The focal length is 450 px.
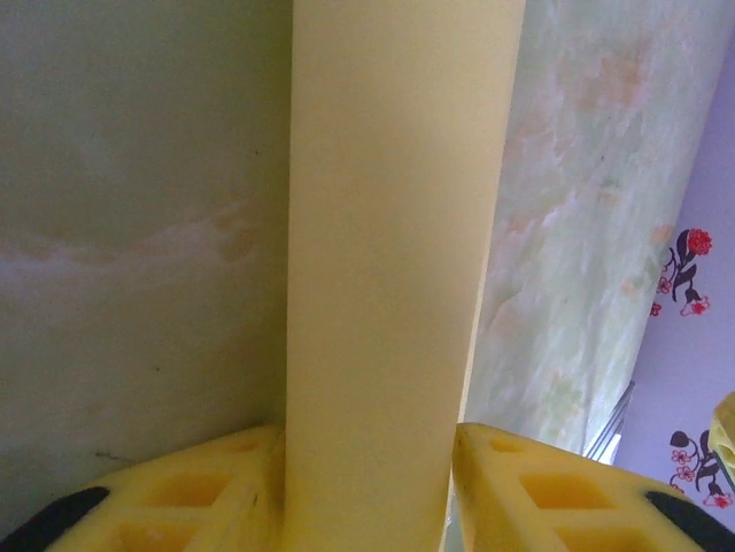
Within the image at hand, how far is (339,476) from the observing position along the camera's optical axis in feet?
0.25

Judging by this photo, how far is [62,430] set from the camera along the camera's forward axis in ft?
0.20

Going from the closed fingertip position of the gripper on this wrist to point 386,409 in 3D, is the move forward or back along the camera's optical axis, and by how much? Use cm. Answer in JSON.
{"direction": "back", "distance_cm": 2.3}

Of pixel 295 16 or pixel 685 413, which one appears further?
pixel 685 413

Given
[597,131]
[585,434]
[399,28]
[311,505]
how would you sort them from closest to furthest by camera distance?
[399,28] < [311,505] < [597,131] < [585,434]

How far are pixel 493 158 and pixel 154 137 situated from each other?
5.0 cm

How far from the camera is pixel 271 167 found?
0.252 ft

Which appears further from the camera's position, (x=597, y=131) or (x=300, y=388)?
(x=597, y=131)

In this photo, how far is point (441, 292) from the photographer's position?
0.07m

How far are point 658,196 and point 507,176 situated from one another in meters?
0.29

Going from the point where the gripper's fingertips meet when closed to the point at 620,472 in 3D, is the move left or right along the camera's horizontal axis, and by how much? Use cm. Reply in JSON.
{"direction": "right", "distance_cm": 3.8}

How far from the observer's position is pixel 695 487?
1.856 feet

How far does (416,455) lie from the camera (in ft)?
0.25

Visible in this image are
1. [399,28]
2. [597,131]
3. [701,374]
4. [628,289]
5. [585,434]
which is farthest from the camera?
[701,374]

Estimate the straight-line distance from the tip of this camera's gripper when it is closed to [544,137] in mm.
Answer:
120

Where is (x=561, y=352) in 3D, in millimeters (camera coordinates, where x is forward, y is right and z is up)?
(256, 110, -44)

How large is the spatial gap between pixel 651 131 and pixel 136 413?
0.32 m

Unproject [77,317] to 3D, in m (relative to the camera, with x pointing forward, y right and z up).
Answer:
(0.060, -0.039, -0.006)

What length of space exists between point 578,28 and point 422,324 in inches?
5.68

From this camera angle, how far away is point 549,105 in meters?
0.16

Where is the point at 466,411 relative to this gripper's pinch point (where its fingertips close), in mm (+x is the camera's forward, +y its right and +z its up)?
(78, 37, -22)

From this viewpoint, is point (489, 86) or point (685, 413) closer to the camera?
point (489, 86)

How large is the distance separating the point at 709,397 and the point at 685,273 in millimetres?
153

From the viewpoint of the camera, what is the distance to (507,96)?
0.227 feet

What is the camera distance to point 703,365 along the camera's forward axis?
1.749 feet

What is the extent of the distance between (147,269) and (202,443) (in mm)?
34

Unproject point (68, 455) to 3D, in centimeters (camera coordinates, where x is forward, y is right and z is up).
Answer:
(6.4, -4.3, -2.6)
